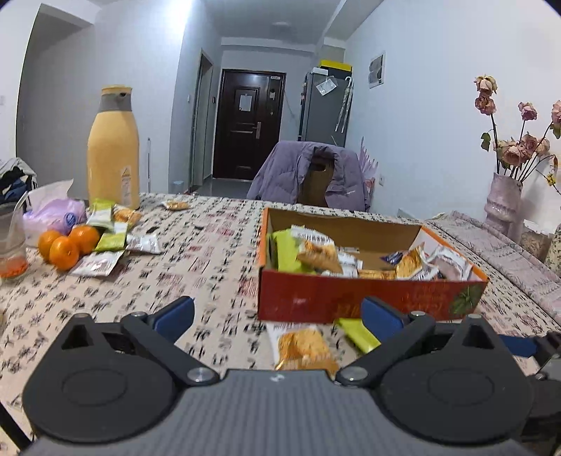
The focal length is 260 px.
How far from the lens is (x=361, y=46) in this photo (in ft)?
7.80

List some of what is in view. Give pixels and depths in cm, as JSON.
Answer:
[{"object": "purple jacket", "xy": [283, 172], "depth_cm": 128.0}, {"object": "purple bag", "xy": [56, 214], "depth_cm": 36.2}, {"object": "orange-and-white snack packet", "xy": [301, 345], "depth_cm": 24.0}, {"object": "tall yellow bottle", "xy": [114, 150], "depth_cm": 48.6}]

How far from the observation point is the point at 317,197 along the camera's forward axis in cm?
133.2

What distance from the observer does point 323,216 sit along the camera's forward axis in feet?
1.58

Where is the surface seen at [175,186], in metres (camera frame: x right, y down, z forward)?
(-1.202, -0.557, 2.870)

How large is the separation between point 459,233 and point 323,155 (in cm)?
78.2

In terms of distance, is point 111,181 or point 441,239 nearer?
point 441,239

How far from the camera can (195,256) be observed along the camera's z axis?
0.41 m

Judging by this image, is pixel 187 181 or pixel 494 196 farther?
pixel 187 181

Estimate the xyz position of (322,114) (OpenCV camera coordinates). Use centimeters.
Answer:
(52.6, -144.8, 291.1)

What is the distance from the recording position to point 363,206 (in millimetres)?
1336

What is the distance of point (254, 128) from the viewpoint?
14.745 ft

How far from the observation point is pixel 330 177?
130.5cm

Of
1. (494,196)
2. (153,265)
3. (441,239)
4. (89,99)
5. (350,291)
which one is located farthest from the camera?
(89,99)

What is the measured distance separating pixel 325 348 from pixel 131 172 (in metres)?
0.56

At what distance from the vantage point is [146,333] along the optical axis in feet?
0.25

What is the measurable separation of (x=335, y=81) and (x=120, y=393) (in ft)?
11.04

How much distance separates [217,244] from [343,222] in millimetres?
237
